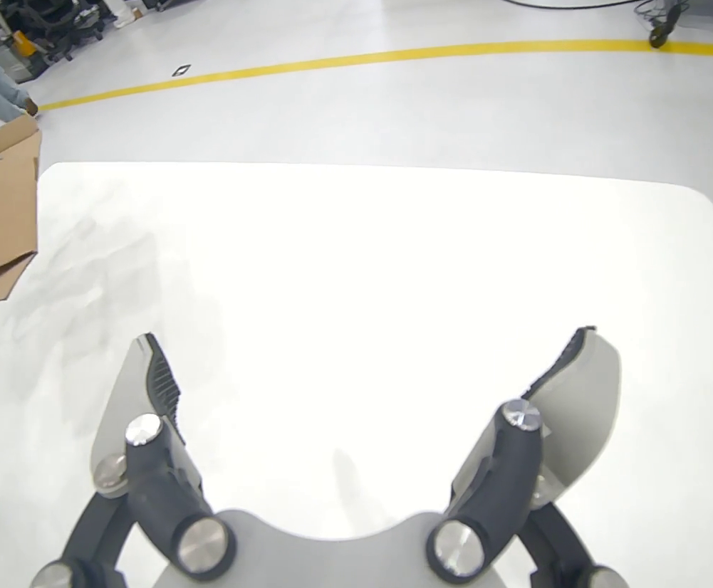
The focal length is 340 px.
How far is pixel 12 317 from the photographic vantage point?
1.454 feet

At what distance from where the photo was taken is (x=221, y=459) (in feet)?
0.930

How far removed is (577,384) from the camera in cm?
7.6

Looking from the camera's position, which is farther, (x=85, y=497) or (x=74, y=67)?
(x=74, y=67)

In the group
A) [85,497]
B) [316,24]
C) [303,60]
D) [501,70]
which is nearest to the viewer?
[85,497]

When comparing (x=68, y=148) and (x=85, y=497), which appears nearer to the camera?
(x=85, y=497)

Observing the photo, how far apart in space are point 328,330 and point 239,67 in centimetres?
227.0

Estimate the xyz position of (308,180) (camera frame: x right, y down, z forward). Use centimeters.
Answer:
(-6.3, -14.2, 42.6)

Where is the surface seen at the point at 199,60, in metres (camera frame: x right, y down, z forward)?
(-1.033, -1.537, 2.178)

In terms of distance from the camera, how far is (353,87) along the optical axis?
1608 mm

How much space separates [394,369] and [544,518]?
21.0 centimetres

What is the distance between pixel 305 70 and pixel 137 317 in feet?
6.044

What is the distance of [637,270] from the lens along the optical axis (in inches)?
10.96

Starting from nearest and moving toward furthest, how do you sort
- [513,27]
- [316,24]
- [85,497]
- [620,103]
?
[85,497] < [620,103] < [513,27] < [316,24]

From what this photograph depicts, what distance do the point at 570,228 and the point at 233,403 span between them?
352mm

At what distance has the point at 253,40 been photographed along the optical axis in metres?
2.138

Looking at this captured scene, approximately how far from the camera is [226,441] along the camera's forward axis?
291mm

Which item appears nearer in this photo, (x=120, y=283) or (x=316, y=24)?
(x=120, y=283)

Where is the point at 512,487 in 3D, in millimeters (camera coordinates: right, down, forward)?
(31, 38, 64)

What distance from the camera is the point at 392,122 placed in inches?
55.82

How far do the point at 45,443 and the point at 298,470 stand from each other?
30.1 centimetres

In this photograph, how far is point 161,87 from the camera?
2.097 m

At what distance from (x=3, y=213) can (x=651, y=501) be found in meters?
0.528
